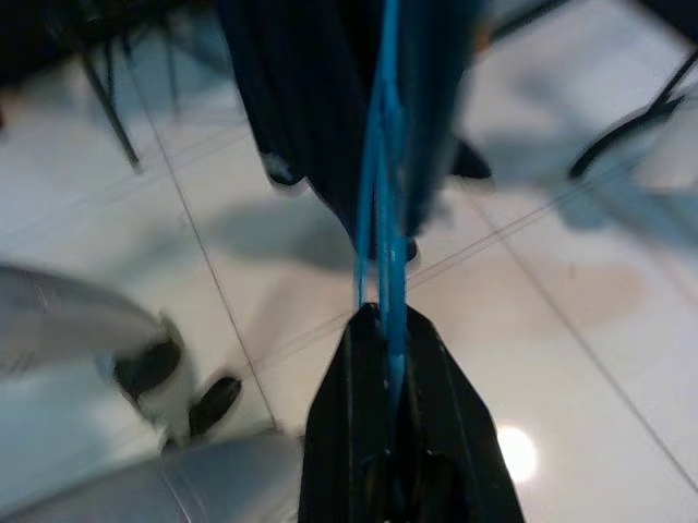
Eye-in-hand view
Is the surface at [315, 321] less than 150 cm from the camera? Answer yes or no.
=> Yes.
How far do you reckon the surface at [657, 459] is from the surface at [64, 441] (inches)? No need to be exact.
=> Approximately 44 in.
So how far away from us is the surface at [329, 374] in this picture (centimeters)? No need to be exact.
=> Approximately 8 cm.
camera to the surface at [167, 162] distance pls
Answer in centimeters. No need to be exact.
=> Approximately 118 cm.
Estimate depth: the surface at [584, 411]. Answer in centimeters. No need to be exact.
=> Approximately 79 cm.
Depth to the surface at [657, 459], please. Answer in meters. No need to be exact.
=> Approximately 0.75 m.
